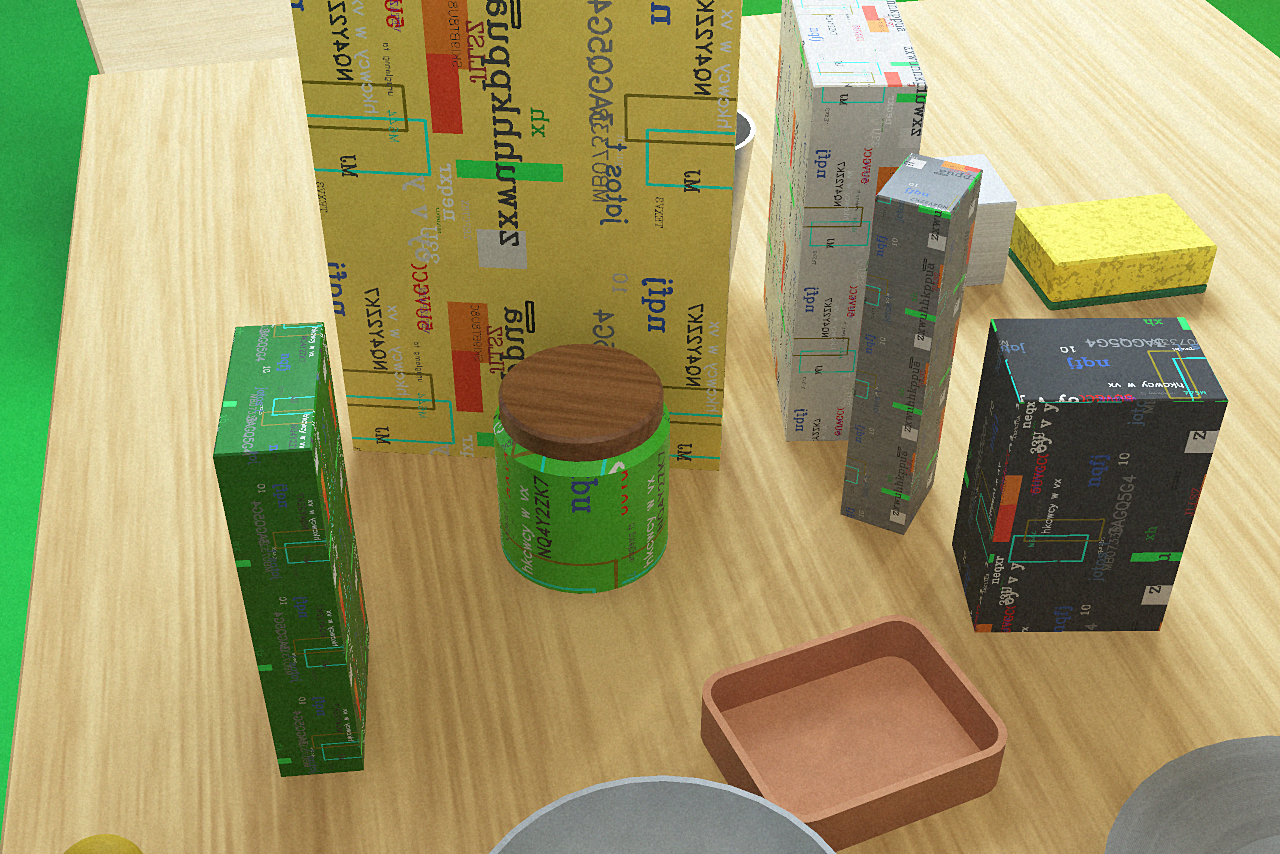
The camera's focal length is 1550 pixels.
Input: Distance of the sponge at (1110, 251) from the lens (centimetres)?
Output: Roughly 101cm
Input: How long is the sponge at (1110, 251) physically (centimetres)?
Output: Roughly 13cm
Input: what depth is the tray at
I need it in centimetres.
Output: Roughly 73cm
Input: depth from camera for the box at (295, 544)
I need it in centimetres.
Output: Roughly 63cm
